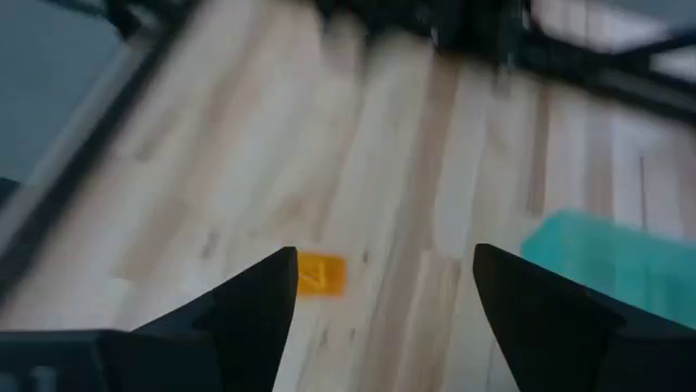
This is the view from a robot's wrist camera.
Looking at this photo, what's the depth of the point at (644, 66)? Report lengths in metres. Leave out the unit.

0.522

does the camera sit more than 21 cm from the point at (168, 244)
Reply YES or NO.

YES

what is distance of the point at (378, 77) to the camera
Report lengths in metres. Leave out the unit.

0.465

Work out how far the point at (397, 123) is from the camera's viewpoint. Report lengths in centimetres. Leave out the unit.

44.0

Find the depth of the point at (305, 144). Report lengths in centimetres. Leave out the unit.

41.1

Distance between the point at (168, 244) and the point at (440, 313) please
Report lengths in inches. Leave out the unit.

11.1

